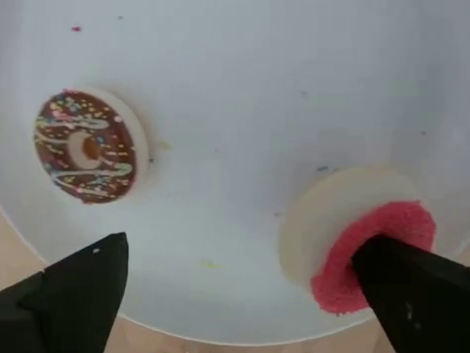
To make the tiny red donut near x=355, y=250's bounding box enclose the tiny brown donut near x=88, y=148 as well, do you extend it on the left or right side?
Left.

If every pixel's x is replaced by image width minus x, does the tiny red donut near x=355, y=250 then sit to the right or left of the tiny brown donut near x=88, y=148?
Left.

